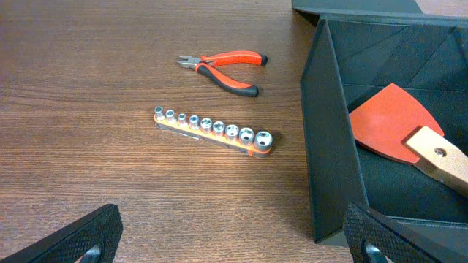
how far r the fingers from the wooden handle @ (442, 164)
(Unit: inches)
Answer:
8.4
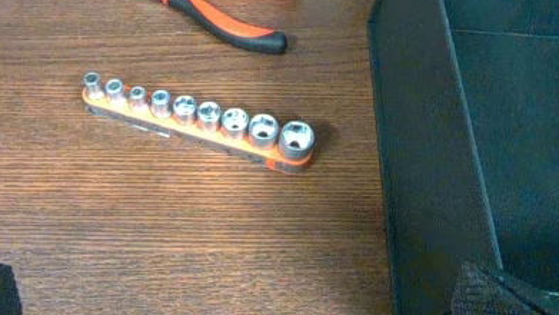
how far r the fingers from the orange-and-black handle @ (246, 36)
(Unit: inches)
Answer:
7.4
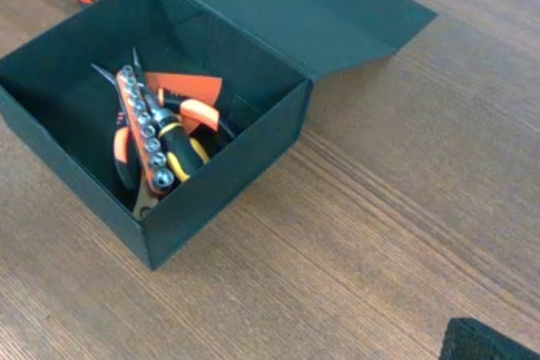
how far r the fingers from the box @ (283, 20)
(Unit: inches)
Answer:
16.6
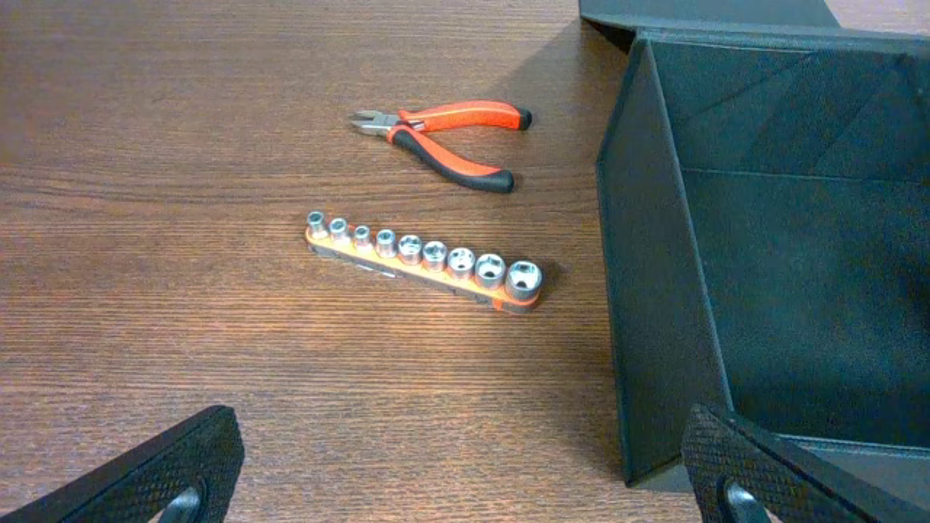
how far r the fingers from the orange-and-black handle @ (480, 176)
(Unit: inches)
Answer:
7.3
